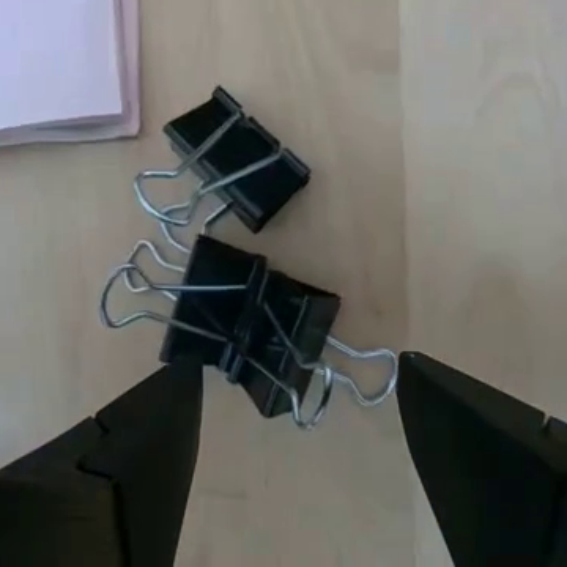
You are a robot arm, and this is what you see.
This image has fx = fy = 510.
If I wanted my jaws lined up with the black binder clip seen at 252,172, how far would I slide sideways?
1 cm to the left.
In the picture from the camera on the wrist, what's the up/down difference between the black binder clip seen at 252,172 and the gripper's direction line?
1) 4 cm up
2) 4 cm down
1) 4 cm up
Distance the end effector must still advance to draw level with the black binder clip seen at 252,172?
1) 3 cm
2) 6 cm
1) 3 cm
